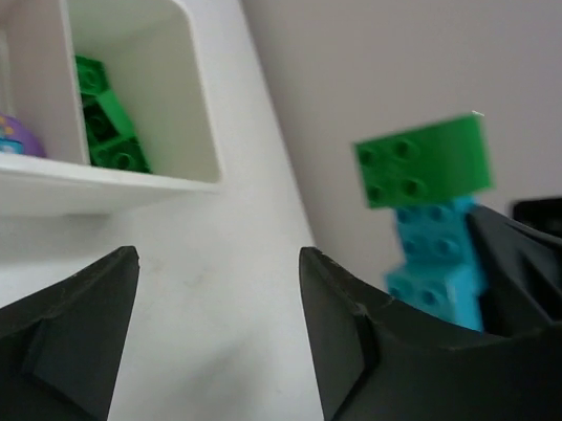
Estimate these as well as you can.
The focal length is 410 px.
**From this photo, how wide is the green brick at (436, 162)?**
Approx. 31 mm

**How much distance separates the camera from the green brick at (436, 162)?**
Approx. 161 mm

